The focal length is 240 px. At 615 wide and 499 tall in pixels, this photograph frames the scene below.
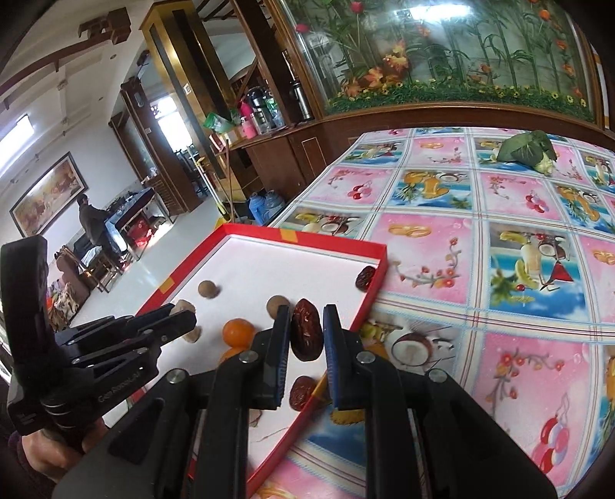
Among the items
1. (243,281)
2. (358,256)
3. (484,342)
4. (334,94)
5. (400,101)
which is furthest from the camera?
(334,94)

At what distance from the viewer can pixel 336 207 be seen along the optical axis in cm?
36.3

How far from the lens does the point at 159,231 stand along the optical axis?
11.239 ft

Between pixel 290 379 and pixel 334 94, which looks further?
pixel 334 94

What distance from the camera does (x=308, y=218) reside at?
0.359 m

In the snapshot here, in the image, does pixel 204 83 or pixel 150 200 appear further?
pixel 150 200

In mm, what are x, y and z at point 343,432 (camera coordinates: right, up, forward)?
(27, -127, 131)

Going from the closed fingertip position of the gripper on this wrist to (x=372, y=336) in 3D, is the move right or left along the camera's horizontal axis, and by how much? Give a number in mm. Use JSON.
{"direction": "right", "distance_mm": 56}

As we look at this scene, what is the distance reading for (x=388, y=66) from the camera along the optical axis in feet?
2.956

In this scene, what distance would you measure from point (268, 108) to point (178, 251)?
72.72 inches

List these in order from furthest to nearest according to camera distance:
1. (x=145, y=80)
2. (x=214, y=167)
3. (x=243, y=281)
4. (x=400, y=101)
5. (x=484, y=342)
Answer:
(x=145, y=80) → (x=214, y=167) → (x=400, y=101) → (x=243, y=281) → (x=484, y=342)

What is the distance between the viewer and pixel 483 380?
116 mm

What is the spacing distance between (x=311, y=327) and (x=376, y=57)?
1.398 metres

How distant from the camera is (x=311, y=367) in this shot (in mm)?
178

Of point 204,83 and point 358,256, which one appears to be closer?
point 358,256

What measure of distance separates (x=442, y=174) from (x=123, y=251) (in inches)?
152.57

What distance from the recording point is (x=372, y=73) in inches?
38.54

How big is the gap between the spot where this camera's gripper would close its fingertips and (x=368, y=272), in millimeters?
106

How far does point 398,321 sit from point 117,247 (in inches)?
151.31

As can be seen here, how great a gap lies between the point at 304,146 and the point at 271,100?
482mm

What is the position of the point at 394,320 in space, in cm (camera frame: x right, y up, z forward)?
(7.8, -5.8, 18.9)

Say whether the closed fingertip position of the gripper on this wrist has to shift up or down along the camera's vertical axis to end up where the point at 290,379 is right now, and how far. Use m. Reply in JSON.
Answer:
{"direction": "down", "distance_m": 0.067}

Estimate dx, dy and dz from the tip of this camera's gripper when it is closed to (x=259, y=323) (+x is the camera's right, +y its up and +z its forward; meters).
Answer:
(-0.046, -0.034, 0.097)

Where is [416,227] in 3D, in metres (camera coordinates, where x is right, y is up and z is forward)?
(0.136, 0.032, 0.267)

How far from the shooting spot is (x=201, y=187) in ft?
12.036

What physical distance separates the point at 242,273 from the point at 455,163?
0.412 m

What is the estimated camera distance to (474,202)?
258 mm
